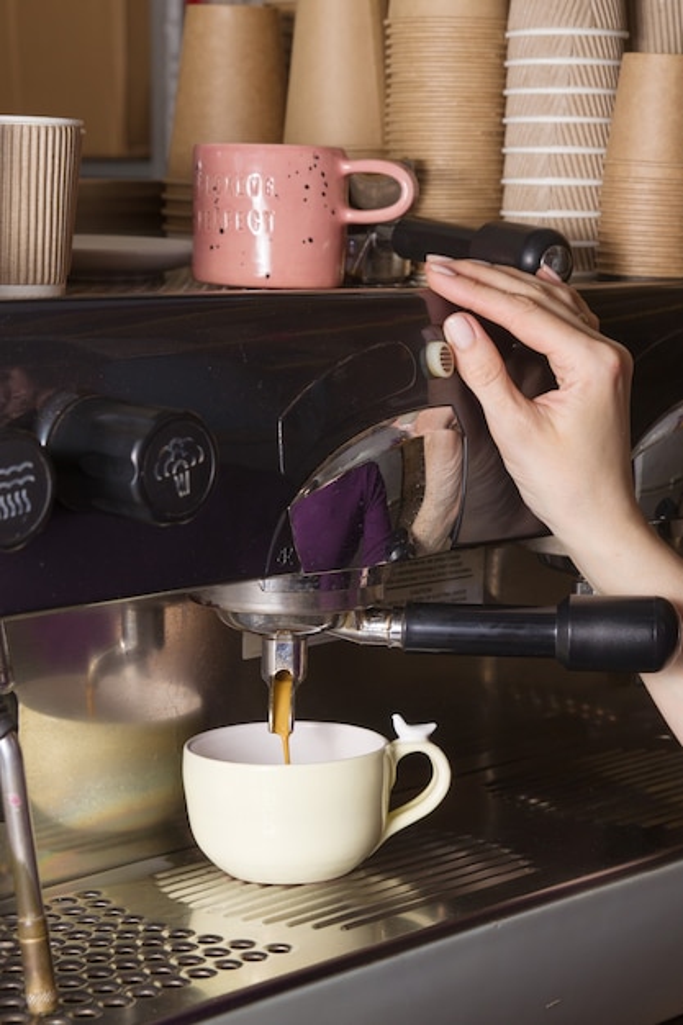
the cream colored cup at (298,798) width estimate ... 0.09 m
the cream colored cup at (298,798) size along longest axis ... 0.14 m
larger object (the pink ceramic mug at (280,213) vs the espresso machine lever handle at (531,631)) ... the espresso machine lever handle
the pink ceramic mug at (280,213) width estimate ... 0.08 m
